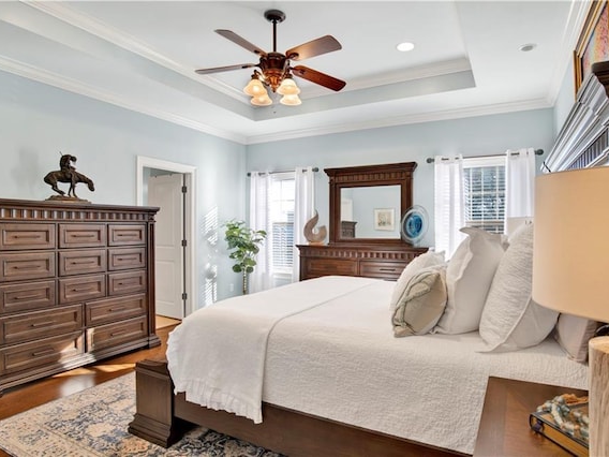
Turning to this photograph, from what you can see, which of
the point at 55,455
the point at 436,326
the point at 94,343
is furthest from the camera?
the point at 94,343

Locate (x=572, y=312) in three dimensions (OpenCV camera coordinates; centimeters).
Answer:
(48, 15, 66)

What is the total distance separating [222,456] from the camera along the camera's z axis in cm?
209

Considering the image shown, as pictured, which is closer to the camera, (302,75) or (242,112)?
(302,75)

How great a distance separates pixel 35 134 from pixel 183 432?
9.73 ft

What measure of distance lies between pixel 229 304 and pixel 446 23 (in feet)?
9.23

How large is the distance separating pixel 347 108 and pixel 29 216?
3.36m

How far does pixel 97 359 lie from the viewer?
360 centimetres

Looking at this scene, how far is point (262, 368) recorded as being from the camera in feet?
6.13

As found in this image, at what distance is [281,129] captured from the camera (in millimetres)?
5522

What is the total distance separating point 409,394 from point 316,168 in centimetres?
422

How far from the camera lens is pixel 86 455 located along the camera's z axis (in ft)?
6.98

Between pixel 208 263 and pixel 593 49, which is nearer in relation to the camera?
pixel 593 49

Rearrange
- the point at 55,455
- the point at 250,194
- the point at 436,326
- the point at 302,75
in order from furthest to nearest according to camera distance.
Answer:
the point at 250,194, the point at 302,75, the point at 55,455, the point at 436,326

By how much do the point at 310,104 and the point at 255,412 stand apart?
3803 millimetres

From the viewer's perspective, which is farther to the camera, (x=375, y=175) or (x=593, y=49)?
(x=375, y=175)

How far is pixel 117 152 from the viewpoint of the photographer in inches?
167

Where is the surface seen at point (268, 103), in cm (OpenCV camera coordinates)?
(-29, -101, 309)

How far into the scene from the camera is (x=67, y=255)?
3387mm

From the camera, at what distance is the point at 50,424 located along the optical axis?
8.15 ft

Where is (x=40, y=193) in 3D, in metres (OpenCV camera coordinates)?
(-2.43, -0.32, 3.59)

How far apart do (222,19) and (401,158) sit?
2724 millimetres

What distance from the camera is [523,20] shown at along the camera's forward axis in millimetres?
2583
